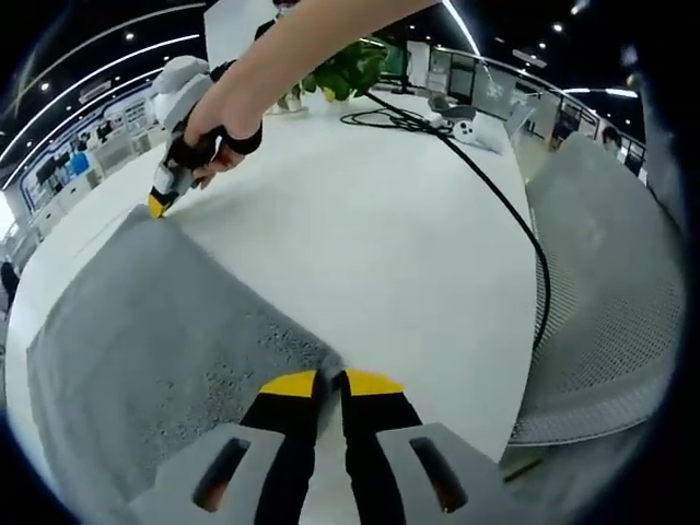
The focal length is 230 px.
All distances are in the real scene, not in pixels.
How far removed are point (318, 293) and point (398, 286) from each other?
0.196 feet

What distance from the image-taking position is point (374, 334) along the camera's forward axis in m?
0.145

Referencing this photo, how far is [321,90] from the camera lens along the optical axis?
547 mm

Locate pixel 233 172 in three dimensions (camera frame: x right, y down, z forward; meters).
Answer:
(-0.171, -0.148, 0.322)

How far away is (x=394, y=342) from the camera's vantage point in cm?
14.0

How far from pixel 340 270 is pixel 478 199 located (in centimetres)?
22.1

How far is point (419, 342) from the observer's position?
13.9cm

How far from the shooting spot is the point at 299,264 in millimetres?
186

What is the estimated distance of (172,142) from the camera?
0.158 metres

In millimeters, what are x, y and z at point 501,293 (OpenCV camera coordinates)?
(137, 24, 162)

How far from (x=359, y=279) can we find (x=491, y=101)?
6.721 m

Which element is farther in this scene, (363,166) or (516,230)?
(363,166)

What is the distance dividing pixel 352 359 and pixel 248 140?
0.681 feet

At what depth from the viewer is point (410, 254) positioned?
0.193 m

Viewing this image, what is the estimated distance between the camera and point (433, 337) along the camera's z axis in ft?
0.462

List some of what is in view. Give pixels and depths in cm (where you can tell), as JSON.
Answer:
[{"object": "black cable", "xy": [499, 195]}, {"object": "white table", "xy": [383, 241], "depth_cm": 20.4}, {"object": "grey towel", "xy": [164, 339], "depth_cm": 12.6}, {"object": "green plant", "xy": [350, 71], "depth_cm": 44.9}]

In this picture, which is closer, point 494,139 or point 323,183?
point 323,183

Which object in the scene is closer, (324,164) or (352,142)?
(324,164)
